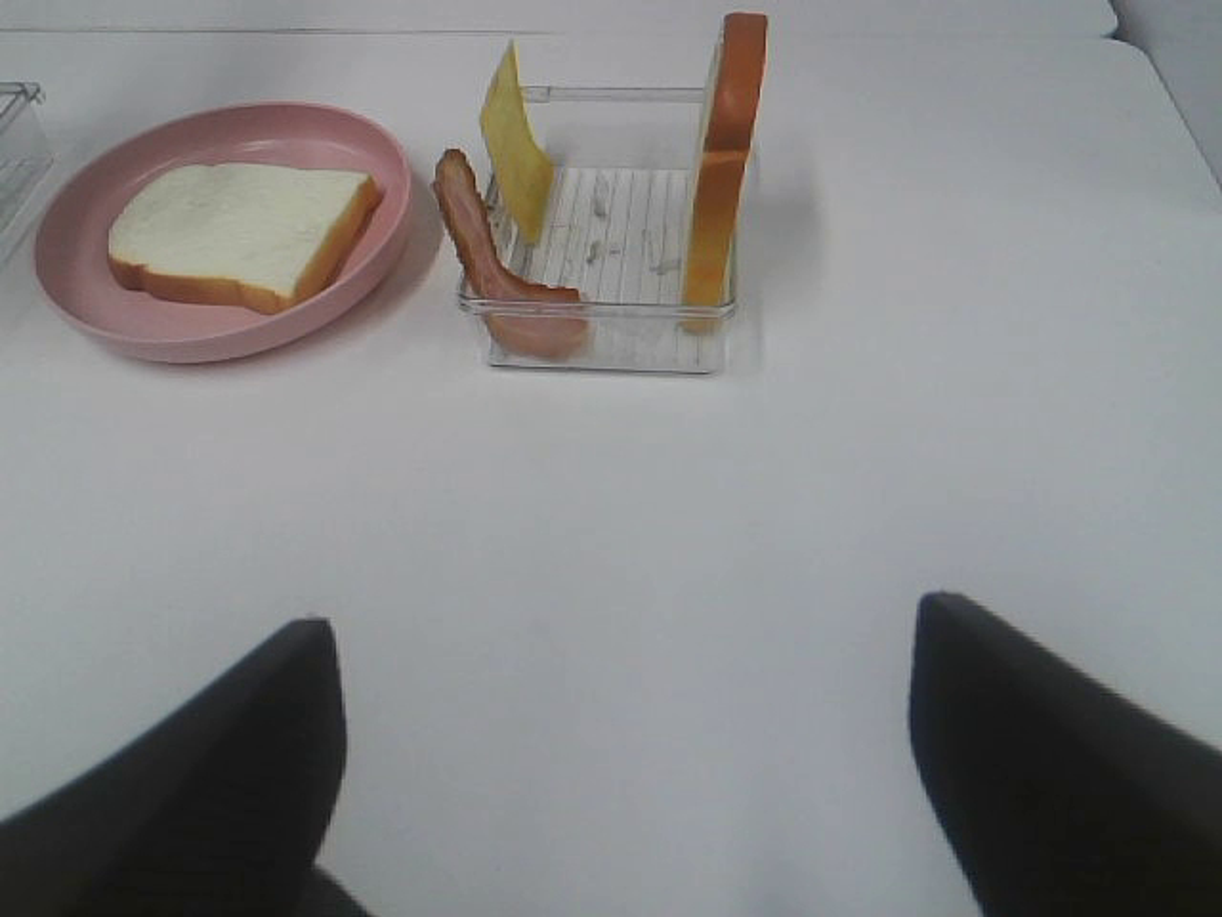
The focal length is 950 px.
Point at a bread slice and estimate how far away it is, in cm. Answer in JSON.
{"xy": [231, 234], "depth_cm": 52.0}
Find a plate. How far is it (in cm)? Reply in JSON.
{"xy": [298, 134], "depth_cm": 60.0}
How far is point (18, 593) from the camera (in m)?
0.409
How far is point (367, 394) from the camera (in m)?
0.477
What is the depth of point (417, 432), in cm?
46.0
